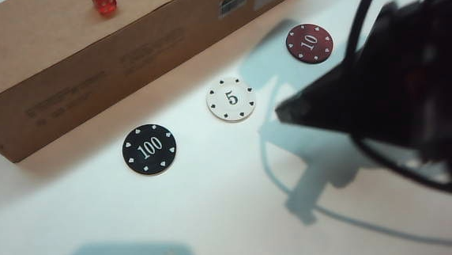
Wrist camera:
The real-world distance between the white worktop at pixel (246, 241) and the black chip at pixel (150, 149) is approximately 9.1 cm.
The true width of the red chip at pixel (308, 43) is 3.9 cm.
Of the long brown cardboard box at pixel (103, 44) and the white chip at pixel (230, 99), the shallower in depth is the long brown cardboard box.
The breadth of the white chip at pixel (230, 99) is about 3.8 cm.
